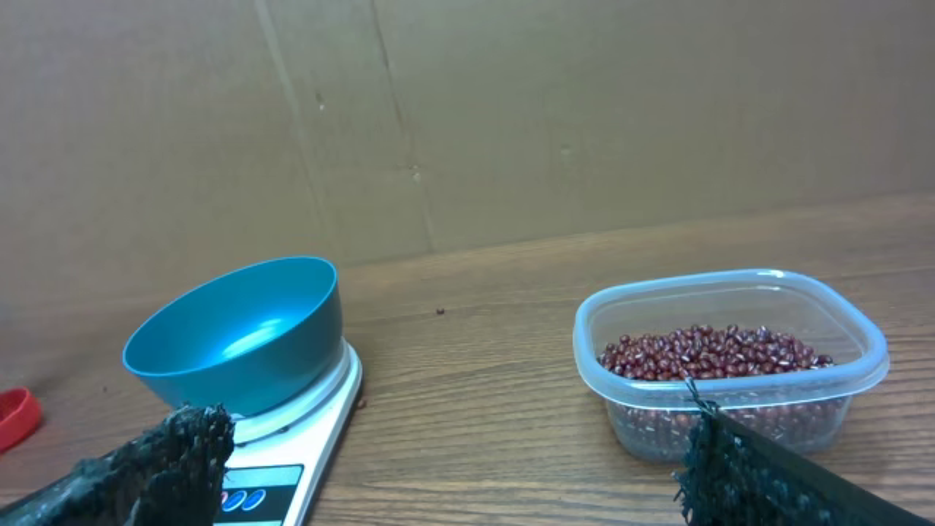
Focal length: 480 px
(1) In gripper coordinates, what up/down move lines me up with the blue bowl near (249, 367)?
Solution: The gripper's vertical error to the blue bowl near (249, 367), expressed in its own frame, is 12.6 cm down.
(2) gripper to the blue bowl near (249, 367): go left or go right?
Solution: To bring the tool in line with the blue bowl near (249, 367), nudge it left.
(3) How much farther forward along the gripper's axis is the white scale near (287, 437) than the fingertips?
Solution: The white scale near (287, 437) lies ahead of the gripper tips, along the gripper axis, by 19.0 cm.
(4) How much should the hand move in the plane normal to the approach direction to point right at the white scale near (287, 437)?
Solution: The in-plane displacement from the gripper axis to the white scale near (287, 437) amounts to 13.2 cm to the left and 19.3 cm down.
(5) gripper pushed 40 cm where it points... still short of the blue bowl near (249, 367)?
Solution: no
